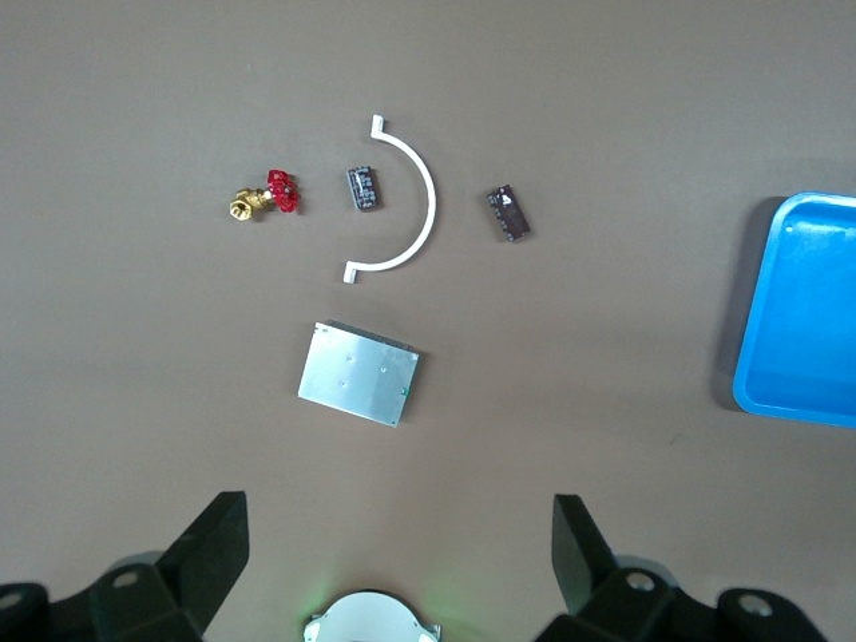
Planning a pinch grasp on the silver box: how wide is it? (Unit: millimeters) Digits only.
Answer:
130
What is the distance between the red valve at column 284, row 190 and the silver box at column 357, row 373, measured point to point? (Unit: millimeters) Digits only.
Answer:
232
